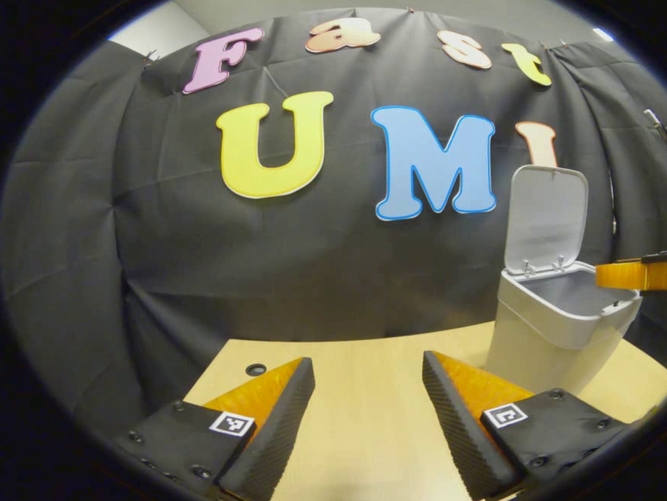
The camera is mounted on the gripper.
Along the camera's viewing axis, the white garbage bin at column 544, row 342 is 7 in out.
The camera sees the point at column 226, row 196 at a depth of 23 in.
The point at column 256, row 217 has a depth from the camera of 23 in.
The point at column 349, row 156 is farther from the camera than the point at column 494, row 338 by 9 in.
